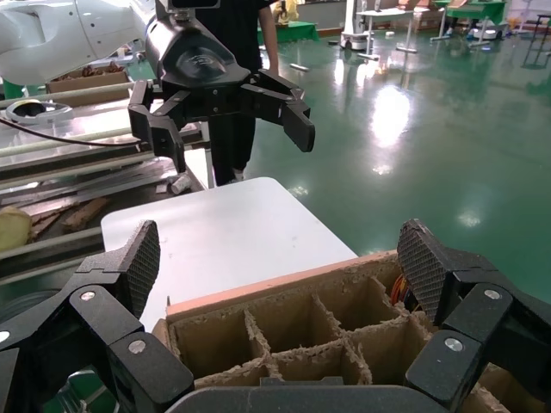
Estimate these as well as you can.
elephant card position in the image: not visible
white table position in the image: <221, 229>
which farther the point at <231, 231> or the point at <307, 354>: the point at <231, 231>
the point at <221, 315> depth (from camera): 45.7 cm
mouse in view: 0
